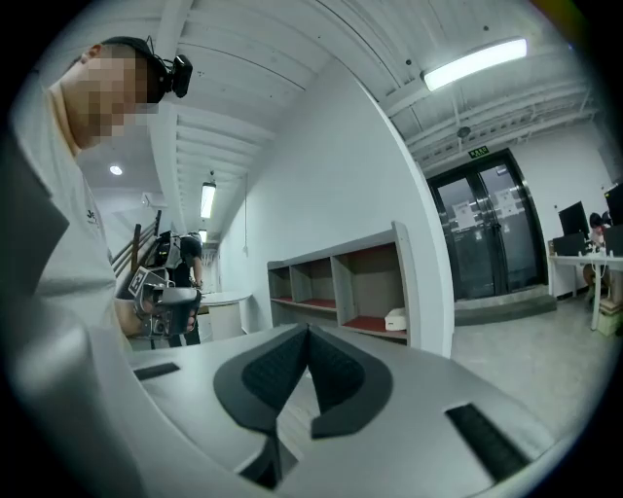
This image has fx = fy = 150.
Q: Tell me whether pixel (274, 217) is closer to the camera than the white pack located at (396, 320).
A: No
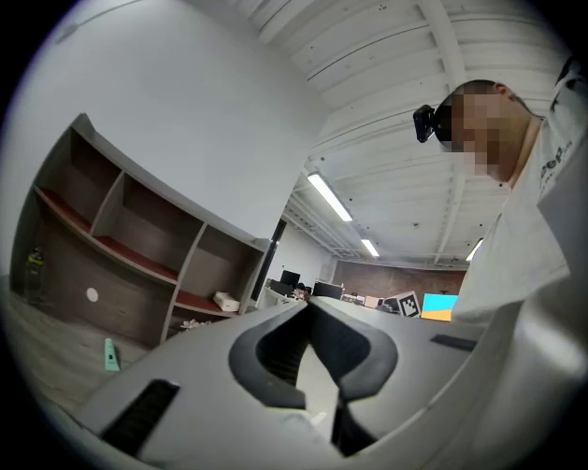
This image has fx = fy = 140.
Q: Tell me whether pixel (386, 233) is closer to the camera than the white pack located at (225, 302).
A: No
